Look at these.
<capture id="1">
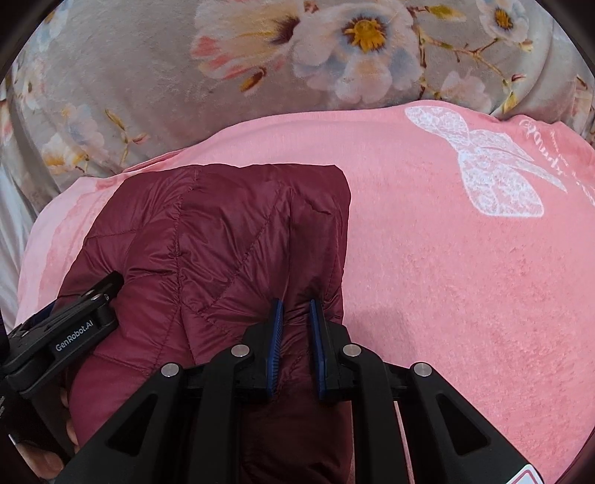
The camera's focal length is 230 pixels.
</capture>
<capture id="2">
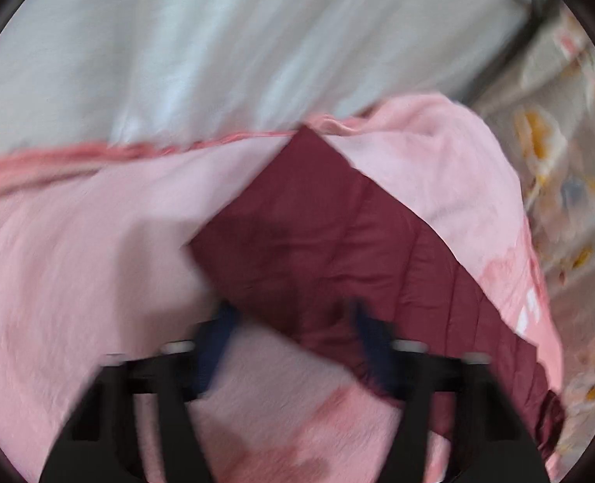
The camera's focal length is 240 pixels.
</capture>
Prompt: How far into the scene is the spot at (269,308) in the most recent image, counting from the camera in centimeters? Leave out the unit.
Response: 11.1

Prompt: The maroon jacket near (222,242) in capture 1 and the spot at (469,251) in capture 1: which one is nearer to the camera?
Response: maroon jacket near (222,242) in capture 1

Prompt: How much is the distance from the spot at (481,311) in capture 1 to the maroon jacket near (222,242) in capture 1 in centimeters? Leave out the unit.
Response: 15.8

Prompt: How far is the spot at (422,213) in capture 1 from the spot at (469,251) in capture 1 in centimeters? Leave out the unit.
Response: 5.1

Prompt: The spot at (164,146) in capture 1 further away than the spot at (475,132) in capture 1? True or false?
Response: true

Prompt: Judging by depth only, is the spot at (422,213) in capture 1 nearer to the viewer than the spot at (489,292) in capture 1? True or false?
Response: false

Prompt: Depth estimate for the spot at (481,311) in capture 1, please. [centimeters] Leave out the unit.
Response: 10.5

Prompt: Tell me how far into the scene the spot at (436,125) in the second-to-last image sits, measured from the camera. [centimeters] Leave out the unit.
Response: 26.7

